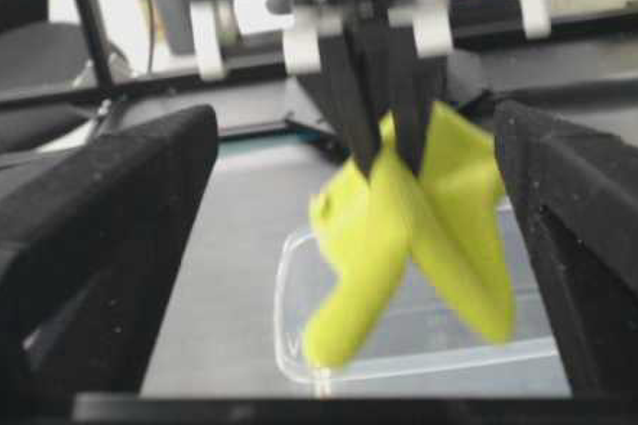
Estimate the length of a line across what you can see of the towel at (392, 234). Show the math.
Actual size ≈ 6.8 cm
Opposite edges: (317, 241), (499, 226)
Size in the image = √((499 - 317)² + (241 - 226)²) = 183 px
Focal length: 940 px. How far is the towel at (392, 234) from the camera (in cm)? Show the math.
Distance = focal length · actual size / size in the image = 940 · 6.8 / 183 = 34.9 cm
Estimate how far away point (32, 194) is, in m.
0.10
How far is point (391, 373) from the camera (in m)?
0.47
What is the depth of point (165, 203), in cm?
13.0
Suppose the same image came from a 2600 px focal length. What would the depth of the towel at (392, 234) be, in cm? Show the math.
Distance = focal length · actual size / size in the image = 2600 · 6.8 / 183 = 96.6 cm
